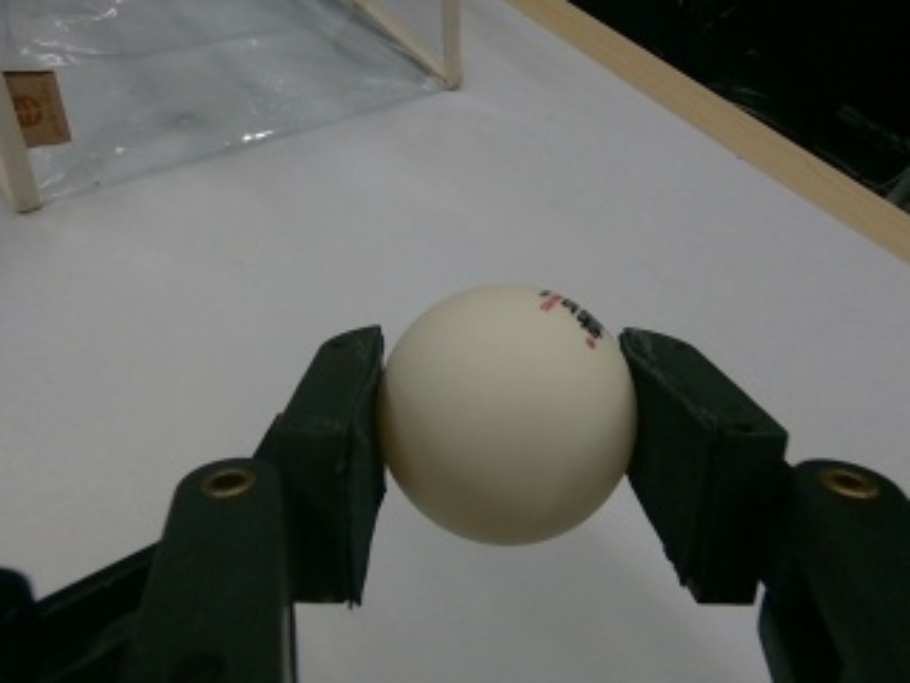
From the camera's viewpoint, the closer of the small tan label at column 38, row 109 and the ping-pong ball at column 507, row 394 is the ping-pong ball.
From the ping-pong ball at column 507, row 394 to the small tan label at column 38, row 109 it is 26 cm.
